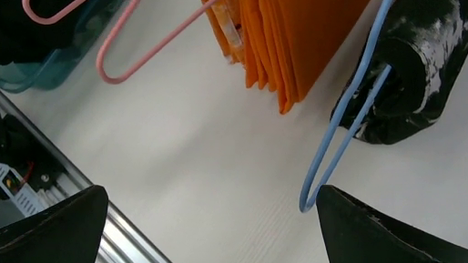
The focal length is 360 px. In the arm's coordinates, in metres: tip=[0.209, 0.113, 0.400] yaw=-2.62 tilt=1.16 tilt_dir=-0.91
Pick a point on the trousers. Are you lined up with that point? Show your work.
Trousers: pixel (320, 4)
Where the gripper would land if lowered vertically: (292, 226)
Error right in the picture ≈ 0.057 m
Error up in the picture ≈ 0.228 m
Picture right, in the arm's axes = (cos(yaw), sin(yaw)) = (cos(-2.62), sin(-2.62)) = (-0.867, -0.498)
Picture up, in the arm's axes = (-sin(yaw), cos(yaw)) = (0.498, -0.867)
Move = error right · picture right + error up · picture up = 0.057 · (-0.867, -0.498) + 0.228 · (0.498, -0.867) = (0.064, -0.226) m
Target = tip + move = (0.209, 0.113) + (0.064, -0.226) = (0.273, -0.113) m
Length of the move = √(0.064² + (-0.226)²) = 0.235 m
Lined up (within 0.02 m)? 0.235 ≥ 0.02, so no
